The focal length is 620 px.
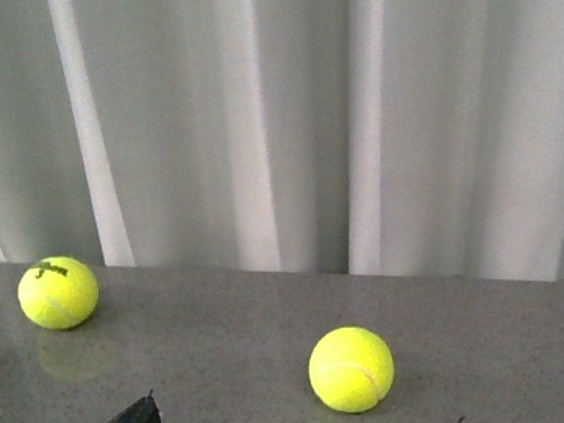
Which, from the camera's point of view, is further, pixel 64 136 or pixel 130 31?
pixel 64 136

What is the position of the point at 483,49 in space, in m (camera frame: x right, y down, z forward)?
(0.195, -0.157, 0.600)

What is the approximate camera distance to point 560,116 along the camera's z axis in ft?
1.952

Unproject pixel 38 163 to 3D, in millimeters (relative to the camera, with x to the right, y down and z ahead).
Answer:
(-268, -51, 738)

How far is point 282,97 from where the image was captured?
0.630 metres

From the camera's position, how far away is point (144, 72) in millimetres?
657

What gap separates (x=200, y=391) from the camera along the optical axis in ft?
1.748

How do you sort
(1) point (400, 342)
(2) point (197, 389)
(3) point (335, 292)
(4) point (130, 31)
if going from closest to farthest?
(2) point (197, 389), (1) point (400, 342), (4) point (130, 31), (3) point (335, 292)

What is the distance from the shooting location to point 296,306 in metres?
0.653

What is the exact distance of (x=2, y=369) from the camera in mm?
583

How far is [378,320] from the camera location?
621 millimetres

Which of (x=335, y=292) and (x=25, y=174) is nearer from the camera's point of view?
(x=335, y=292)

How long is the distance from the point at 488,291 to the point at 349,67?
0.280 metres

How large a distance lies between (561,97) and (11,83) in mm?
557

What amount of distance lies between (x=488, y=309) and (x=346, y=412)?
222mm

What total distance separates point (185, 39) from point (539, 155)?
0.374 metres

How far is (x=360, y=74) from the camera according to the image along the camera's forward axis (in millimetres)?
613

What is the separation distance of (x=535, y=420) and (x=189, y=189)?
443 millimetres

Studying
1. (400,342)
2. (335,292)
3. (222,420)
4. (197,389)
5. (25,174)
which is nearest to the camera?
(222,420)

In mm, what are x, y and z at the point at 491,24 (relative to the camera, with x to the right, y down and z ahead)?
(198, -177, 588)

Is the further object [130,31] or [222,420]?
[130,31]

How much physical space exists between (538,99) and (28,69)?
0.516 meters

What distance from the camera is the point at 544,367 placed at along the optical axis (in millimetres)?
529
